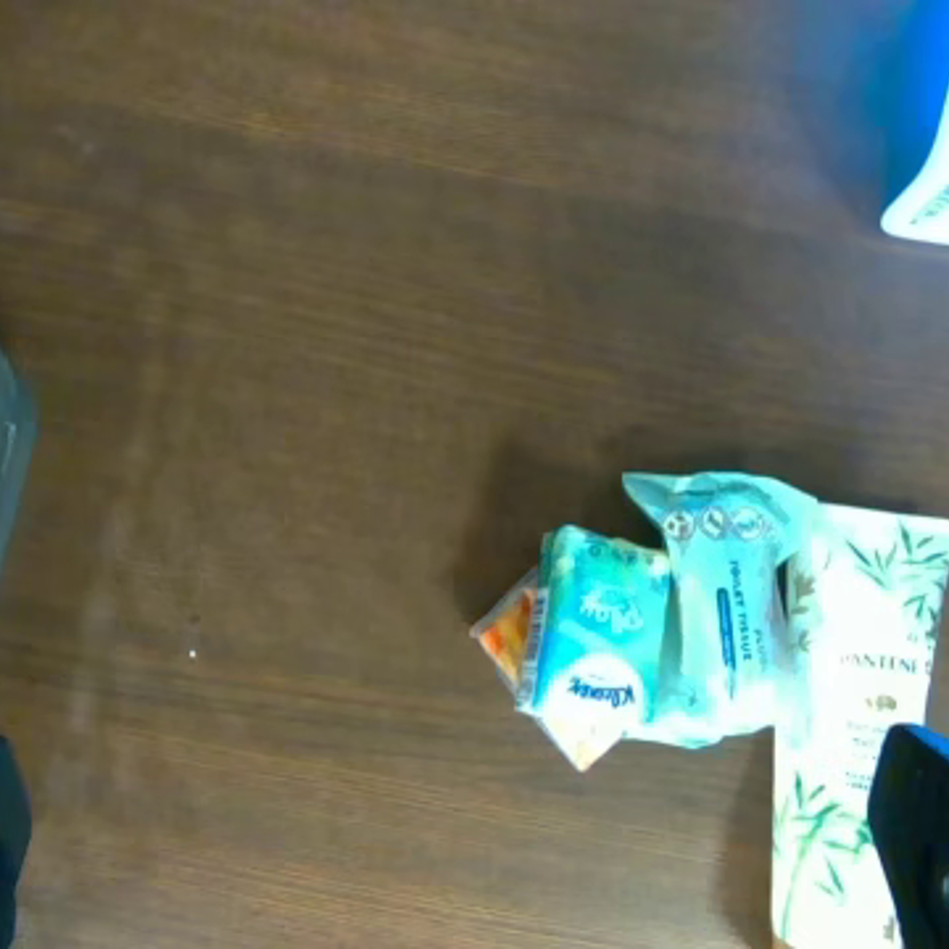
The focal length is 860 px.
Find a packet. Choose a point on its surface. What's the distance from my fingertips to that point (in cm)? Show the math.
Where the fingertips would meet: pixel (445, 779), depth ≈ 9.5 cm
Packet: pixel (731, 517), depth ≈ 35.4 cm
Ahead = object depth - fingertip depth = 35.4 - 9.5 = 25.9 cm
Right of the fingertips ≈ 11.6 cm
Down from the fingertips ≈ -1.6 cm
Distance = √(ahead² + right² + down²) = √(25.9² + 11.6² + (-1.6)²) = 28.4 cm
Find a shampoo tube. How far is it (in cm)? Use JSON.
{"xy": [871, 565], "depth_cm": 37.1}
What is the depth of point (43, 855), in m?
0.375
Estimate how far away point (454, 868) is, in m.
0.379
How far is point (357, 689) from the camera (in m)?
0.384
